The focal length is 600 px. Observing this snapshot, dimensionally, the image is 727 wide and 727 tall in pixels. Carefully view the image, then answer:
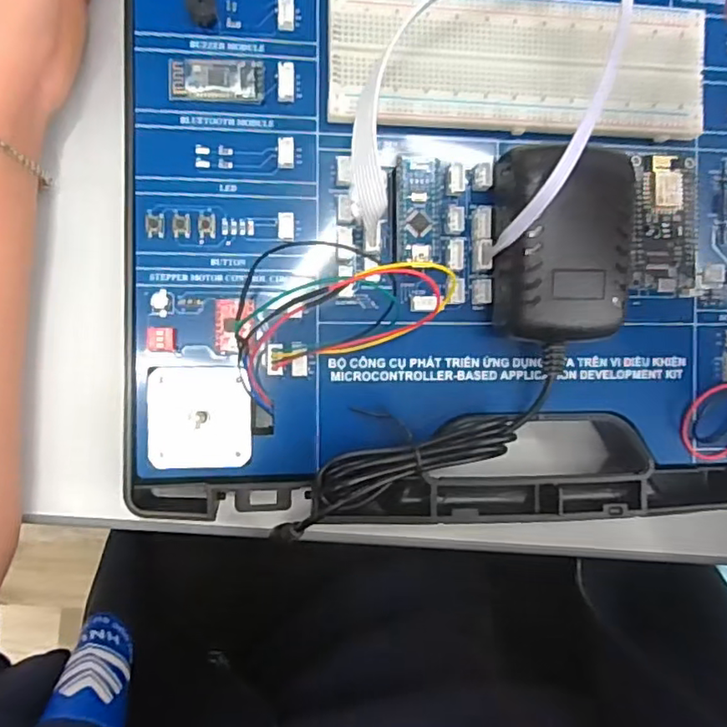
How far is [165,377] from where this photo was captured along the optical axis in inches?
9.81

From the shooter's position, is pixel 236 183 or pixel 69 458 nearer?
pixel 236 183

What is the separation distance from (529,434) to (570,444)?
24 millimetres

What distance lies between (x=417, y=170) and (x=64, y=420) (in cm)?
20.0

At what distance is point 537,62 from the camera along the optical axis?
253 mm

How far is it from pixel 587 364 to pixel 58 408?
0.25m

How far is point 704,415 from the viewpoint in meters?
0.28

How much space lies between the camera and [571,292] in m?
0.23

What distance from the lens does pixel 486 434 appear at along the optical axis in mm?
255

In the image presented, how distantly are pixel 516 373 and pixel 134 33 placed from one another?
0.706 ft

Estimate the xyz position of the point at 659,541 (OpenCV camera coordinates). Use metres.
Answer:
(0.156, 0.094, 0.316)

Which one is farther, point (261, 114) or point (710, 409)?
point (710, 409)

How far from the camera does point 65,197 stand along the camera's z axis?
277 millimetres

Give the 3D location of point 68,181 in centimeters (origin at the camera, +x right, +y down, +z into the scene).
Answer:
(-13.8, -8.5, 27.7)

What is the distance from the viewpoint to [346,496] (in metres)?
0.24

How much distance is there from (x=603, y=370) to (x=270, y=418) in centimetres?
15.1

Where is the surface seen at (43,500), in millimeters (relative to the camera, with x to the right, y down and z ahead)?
(-149, 64, 276)

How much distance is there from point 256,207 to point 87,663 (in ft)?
0.66

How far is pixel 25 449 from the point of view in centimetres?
27.3

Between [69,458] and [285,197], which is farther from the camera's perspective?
[69,458]

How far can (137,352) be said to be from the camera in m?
0.24
